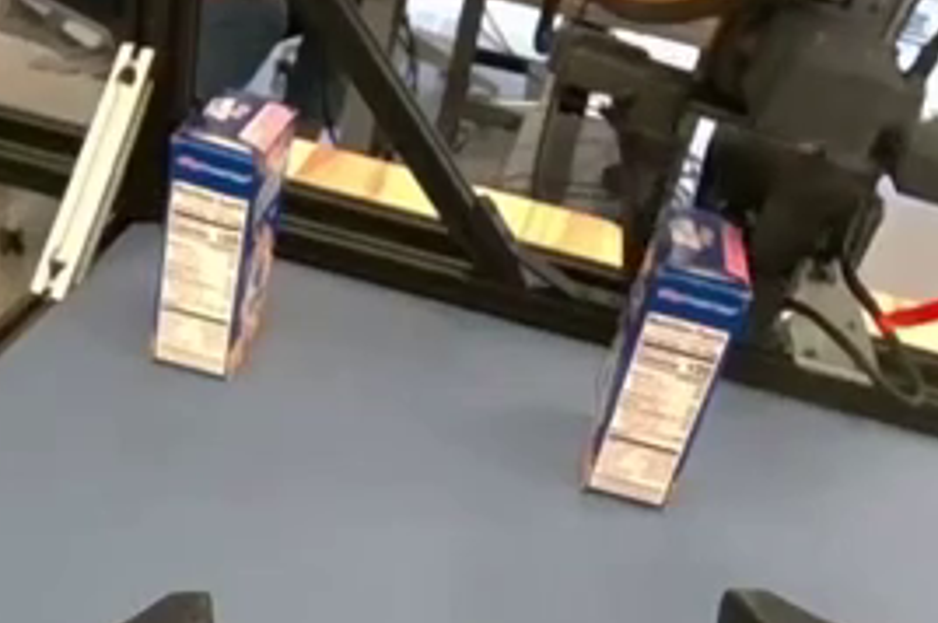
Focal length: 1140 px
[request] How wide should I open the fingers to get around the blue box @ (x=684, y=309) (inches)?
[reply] That'd be about 1.8 in.
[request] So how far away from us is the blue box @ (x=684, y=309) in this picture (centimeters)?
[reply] The camera is 47.8 cm from the blue box @ (x=684, y=309).
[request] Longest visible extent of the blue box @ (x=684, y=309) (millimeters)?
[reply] 135 mm or so.
